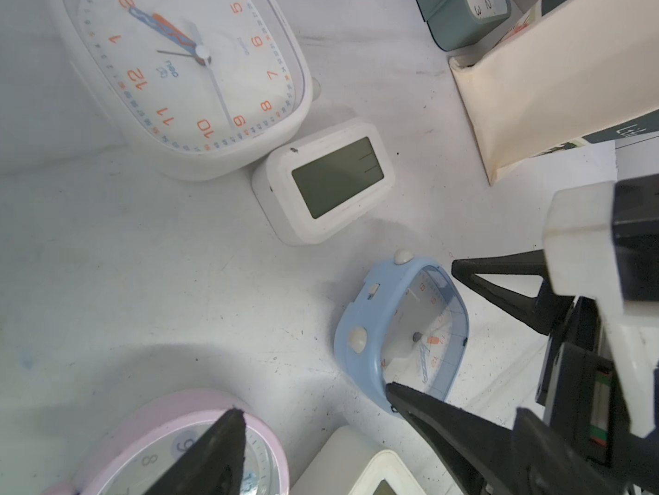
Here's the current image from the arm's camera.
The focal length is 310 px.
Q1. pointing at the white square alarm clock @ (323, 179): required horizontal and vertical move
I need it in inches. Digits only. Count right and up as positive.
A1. [-1.1, 1.4]

